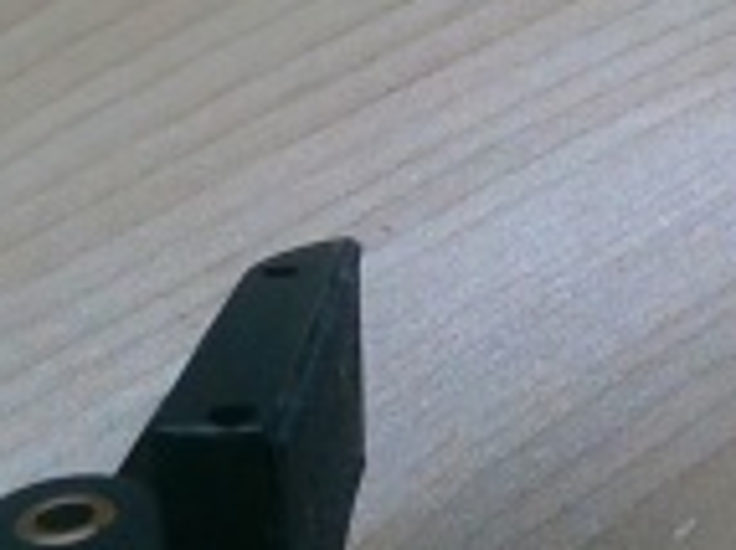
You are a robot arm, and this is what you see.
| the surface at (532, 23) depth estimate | 15.9 cm |
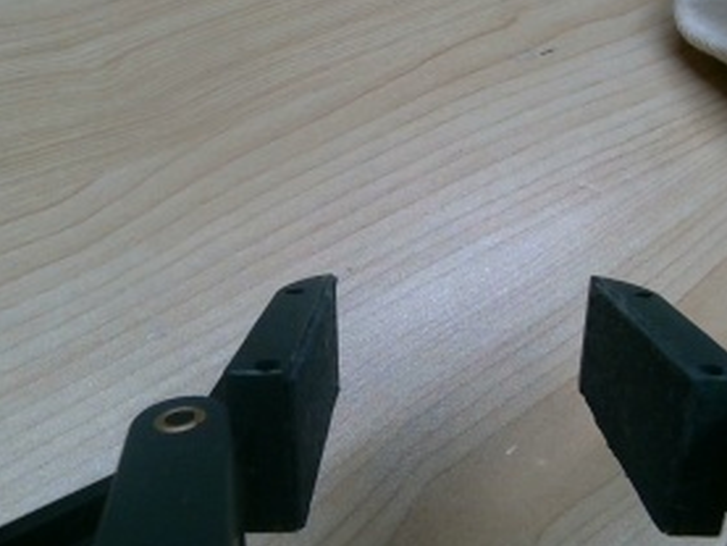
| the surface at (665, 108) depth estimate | 18.5 cm |
